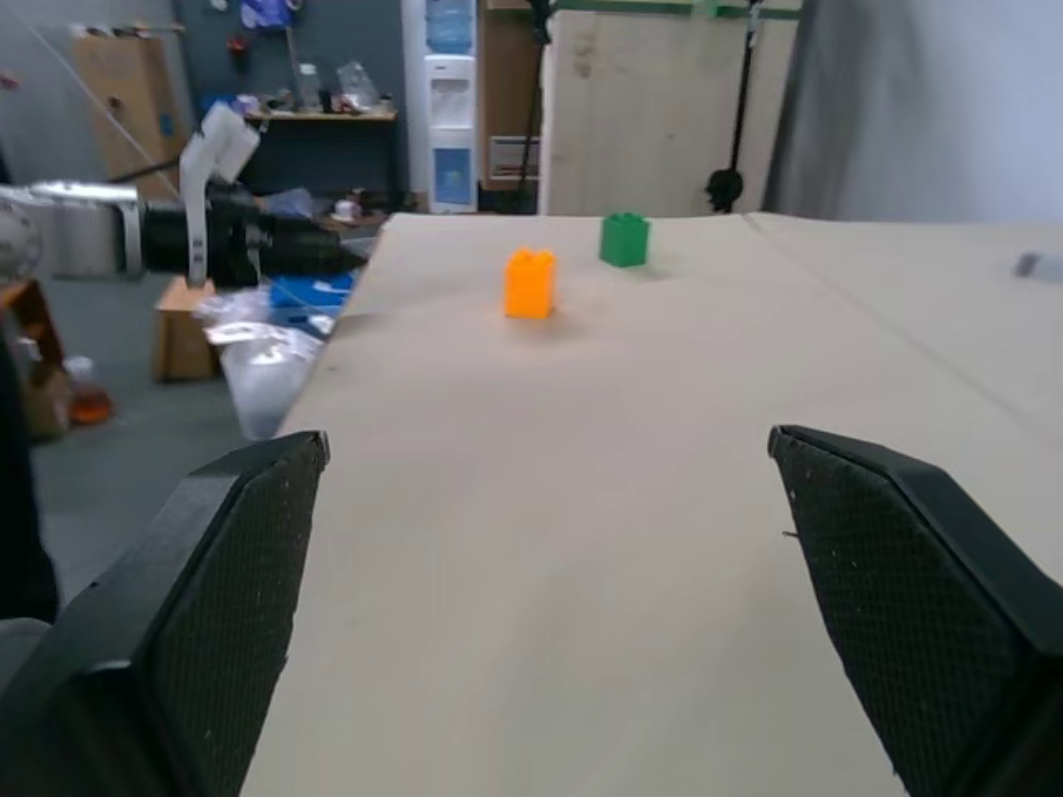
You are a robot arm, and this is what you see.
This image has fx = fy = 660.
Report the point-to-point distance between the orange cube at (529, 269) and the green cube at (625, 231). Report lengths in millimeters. 149
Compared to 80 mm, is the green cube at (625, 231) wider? nope
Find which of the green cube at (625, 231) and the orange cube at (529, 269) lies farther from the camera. green cube
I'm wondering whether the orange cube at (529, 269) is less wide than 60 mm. yep
